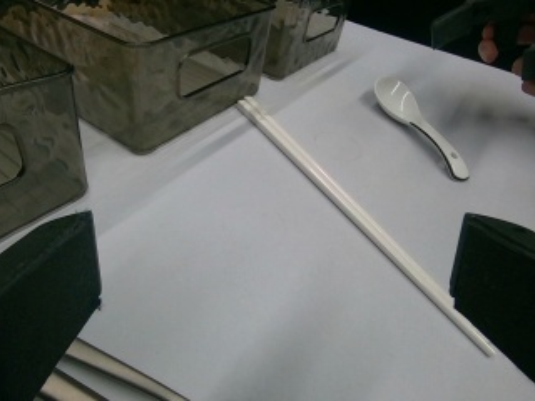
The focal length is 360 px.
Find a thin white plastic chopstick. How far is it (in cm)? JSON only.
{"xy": [253, 112], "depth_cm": 31.0}
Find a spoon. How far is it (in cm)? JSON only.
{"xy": [397, 97], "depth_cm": 35.1}
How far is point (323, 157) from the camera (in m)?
0.282
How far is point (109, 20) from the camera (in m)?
0.425
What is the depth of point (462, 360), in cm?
17.6
